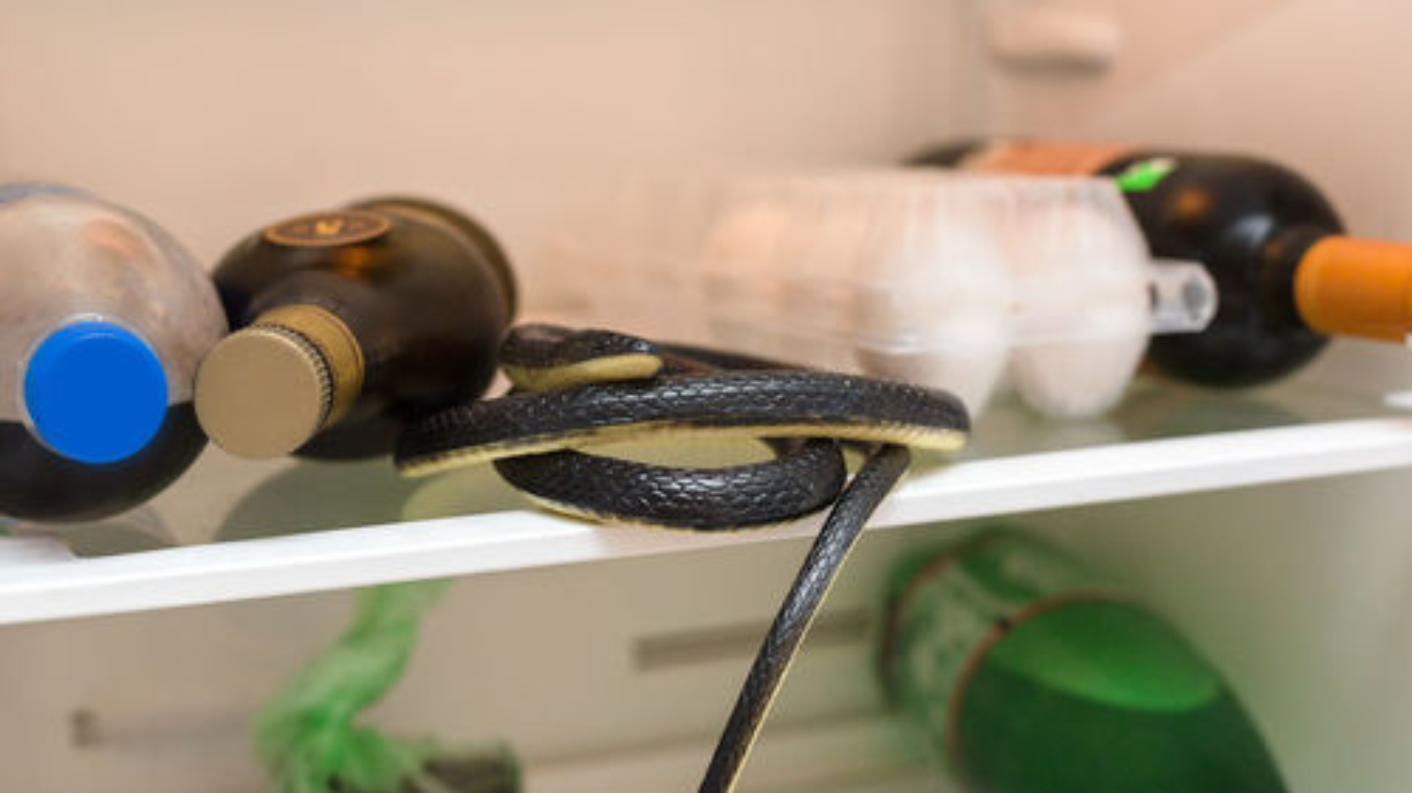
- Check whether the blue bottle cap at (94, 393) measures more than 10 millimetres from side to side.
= Yes
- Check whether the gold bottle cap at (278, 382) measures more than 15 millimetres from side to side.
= Yes
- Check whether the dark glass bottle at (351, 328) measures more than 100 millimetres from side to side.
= No
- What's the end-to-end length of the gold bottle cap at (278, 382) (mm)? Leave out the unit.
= 40
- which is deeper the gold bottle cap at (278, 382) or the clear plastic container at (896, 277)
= clear plastic container
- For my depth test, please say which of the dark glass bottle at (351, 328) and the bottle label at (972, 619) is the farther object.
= bottle label
